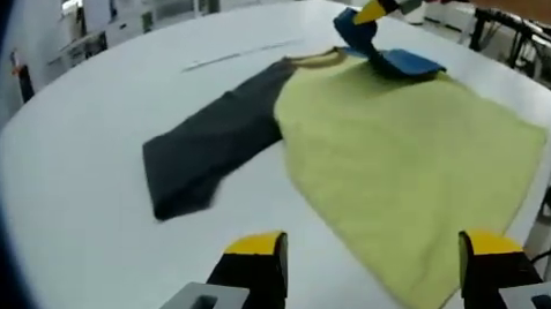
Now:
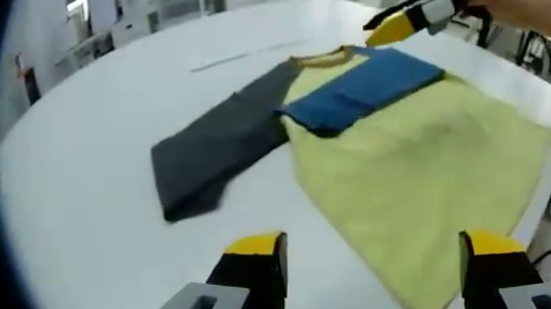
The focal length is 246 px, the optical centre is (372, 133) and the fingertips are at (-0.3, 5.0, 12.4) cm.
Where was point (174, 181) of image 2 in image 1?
[165, 178]
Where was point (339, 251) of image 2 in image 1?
[334, 250]
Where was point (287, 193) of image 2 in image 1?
[280, 191]
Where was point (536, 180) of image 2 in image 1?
[530, 180]
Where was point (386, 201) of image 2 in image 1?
[379, 199]
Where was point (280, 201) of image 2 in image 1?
[273, 199]
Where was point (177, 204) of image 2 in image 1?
[167, 201]
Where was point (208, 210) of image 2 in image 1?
[200, 208]
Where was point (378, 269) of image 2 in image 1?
[374, 268]
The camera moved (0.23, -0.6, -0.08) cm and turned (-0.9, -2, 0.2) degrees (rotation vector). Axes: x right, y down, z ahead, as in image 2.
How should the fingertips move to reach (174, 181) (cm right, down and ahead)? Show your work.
Match in image 1: (165, 178)
Lens distortion: too large to triangulate
Estimated depth ~ 19.8 cm
Right of the camera ~ -21.4 cm
Down from the camera ~ 5.2 cm
Offset = (right, down, depth) - fingertips = (-21.4, 5.2, 19.8) - (-0.3, 5.0, 12.4) = (-21.1, 0.2, 7.4) cm
Is that point where the fingertips would close? no
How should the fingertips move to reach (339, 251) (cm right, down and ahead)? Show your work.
Match in image 1: (334, 250)
Lens distortion: too large to triangulate
Estimated depth ~ 18.0 cm
Right of the camera ~ -2.7 cm
Down from the camera ~ 9.5 cm
Offset = (right, down, depth) - fingertips = (-2.7, 9.5, 18.0) - (-0.3, 5.0, 12.4) = (-2.4, 4.5, 5.6) cm
Is that point where the fingertips would close? no
